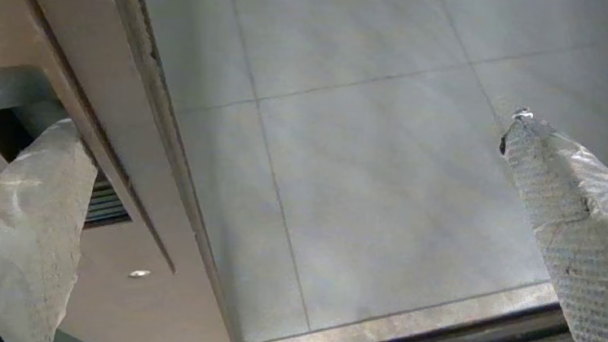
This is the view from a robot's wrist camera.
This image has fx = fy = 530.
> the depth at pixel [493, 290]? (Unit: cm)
128.3 centimetres.
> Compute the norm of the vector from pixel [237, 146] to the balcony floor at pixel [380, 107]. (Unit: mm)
404 millimetres.
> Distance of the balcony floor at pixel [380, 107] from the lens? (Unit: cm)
146.8 centimetres.
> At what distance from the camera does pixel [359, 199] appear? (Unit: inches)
53.4 inches.
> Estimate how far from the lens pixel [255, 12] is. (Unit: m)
1.556 metres.
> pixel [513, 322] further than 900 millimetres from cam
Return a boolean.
True
